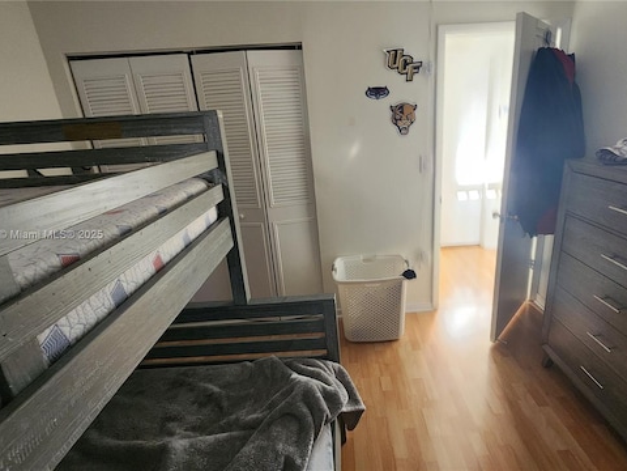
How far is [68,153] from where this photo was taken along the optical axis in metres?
1.35

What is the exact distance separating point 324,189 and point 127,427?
1.65m

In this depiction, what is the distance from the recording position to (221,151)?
1.36 meters

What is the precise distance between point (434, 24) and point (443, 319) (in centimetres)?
199

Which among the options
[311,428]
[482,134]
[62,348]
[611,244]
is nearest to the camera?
[62,348]

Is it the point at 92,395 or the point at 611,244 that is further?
the point at 611,244

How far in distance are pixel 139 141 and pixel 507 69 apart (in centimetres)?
317

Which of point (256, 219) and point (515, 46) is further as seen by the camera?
point (256, 219)

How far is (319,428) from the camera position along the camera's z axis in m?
1.16

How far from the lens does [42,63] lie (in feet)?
7.62

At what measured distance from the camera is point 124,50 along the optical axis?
2.28m

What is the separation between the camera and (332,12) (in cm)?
209

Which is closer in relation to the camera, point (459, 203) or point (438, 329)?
point (438, 329)

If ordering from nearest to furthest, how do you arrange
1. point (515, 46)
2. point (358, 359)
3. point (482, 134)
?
point (515, 46) → point (358, 359) → point (482, 134)

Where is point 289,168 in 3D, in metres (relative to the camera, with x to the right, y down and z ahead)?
(-0.15, -0.46, 2.44)

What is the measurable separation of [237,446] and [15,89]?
2.27 m

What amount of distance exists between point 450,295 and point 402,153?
1.31m

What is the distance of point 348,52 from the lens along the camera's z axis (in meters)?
2.15

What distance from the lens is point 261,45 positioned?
7.28ft

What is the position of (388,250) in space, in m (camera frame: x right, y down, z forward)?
(0.56, 0.11, 2.51)

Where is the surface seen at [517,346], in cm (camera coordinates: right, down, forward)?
(134, 72, 213)

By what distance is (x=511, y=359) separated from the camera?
79.9 inches

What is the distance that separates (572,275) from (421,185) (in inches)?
42.5
